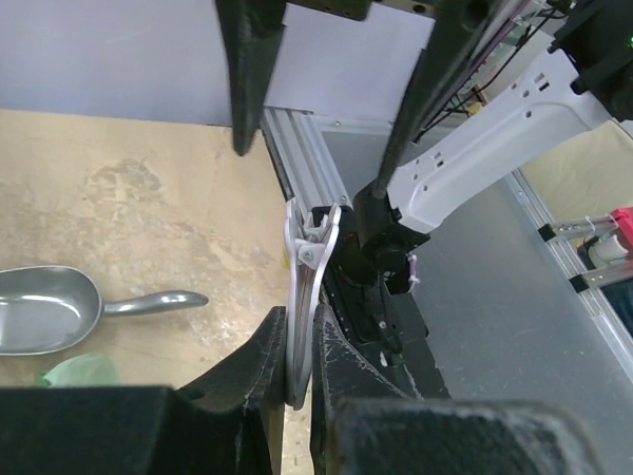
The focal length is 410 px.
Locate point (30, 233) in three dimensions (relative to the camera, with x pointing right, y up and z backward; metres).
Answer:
(-0.288, 0.004, -0.415)

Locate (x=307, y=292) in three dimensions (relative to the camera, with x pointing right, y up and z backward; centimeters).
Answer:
(-0.3, -2.1, -15.3)

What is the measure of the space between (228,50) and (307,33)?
0.461 metres

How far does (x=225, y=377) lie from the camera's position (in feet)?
0.272

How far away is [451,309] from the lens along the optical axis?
593mm

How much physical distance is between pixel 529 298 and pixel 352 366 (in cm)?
70.0

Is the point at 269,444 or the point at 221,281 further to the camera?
the point at 221,281

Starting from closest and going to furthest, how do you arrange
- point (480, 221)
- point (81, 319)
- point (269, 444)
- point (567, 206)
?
point (269, 444), point (81, 319), point (480, 221), point (567, 206)

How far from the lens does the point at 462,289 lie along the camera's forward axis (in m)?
0.628

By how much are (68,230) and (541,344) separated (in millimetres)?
675

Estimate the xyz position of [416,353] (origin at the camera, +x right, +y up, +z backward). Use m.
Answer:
(0.129, -0.149, -0.523)

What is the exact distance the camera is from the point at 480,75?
740mm

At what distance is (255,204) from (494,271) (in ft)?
1.364

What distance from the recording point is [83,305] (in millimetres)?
385

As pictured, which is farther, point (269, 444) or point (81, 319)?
point (81, 319)

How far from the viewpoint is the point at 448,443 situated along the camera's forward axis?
0.031m

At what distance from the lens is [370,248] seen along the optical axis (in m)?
0.453

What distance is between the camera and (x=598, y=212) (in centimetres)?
141.1

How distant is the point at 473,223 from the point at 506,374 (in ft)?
0.894

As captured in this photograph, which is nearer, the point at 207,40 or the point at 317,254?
the point at 317,254

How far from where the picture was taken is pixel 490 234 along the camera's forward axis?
0.736m

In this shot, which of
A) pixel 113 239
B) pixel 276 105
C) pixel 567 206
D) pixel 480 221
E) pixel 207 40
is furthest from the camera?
pixel 567 206

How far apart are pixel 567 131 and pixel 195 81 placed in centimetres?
46.2
